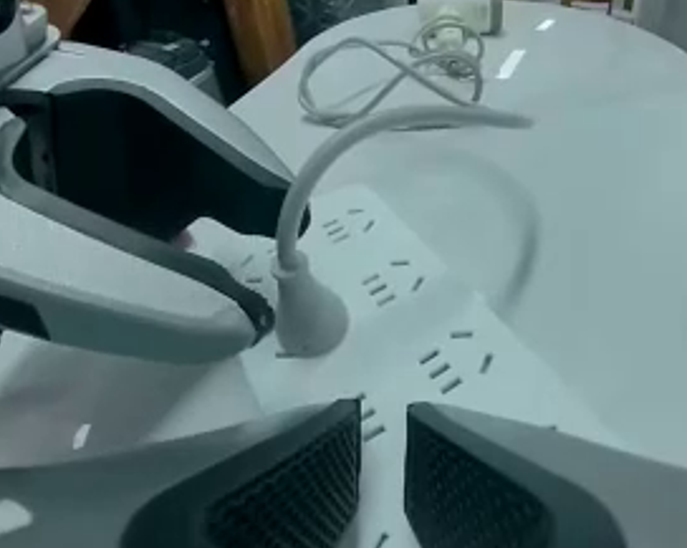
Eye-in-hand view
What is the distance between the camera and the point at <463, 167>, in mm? approx. 244 millimetres
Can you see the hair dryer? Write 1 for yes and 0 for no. 0
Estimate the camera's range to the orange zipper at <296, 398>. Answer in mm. no orange zipper visible
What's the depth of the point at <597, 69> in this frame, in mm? approx. 322 millimetres
